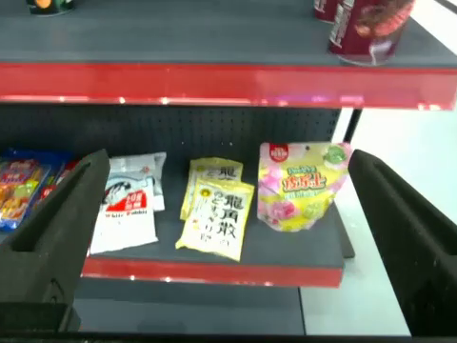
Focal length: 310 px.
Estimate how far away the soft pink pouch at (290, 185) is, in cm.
61.6
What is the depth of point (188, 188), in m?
0.746
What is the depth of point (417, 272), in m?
0.085
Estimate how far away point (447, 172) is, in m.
1.500
